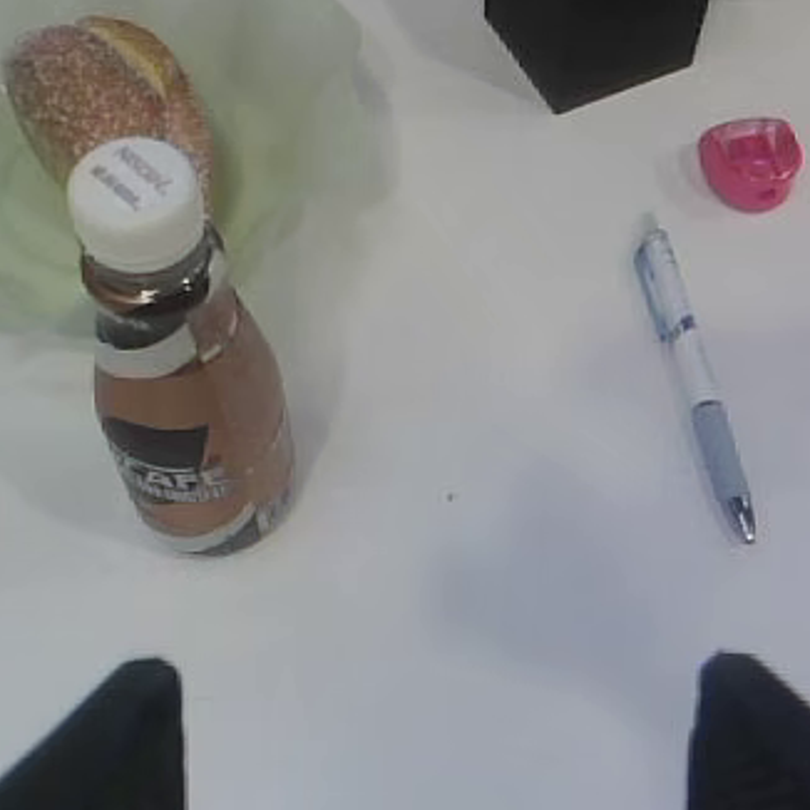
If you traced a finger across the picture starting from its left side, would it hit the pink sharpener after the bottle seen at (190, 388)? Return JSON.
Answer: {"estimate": "yes"}
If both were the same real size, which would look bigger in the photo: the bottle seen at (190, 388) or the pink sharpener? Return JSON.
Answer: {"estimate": "the bottle"}
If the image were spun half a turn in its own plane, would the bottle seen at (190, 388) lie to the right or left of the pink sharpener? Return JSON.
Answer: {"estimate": "right"}
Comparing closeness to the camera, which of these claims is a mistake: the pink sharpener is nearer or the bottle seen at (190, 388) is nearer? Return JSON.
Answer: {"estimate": "the pink sharpener is nearer"}
